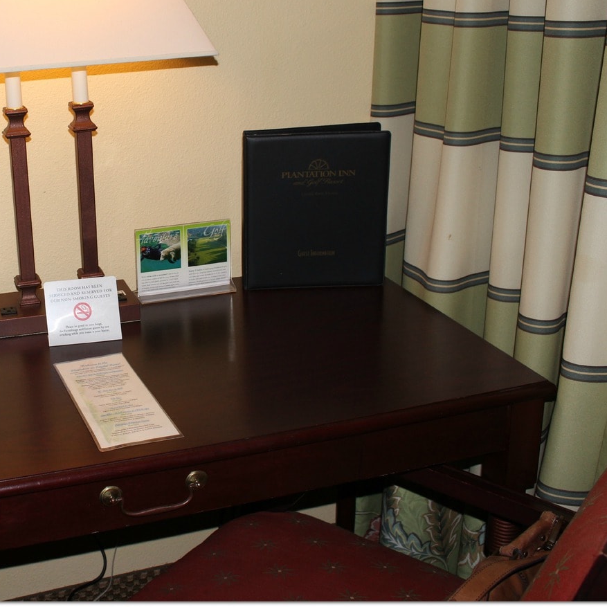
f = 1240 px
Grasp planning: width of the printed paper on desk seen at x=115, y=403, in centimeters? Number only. 11.2
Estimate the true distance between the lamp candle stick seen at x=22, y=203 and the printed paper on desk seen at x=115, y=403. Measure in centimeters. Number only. 38.9
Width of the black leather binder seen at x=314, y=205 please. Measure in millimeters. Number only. 260
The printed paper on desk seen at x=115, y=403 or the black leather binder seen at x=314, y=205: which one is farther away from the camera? black leather binder
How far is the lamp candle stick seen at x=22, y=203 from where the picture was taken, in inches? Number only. 80.7
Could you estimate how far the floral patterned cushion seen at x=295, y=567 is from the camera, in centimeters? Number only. 191.8
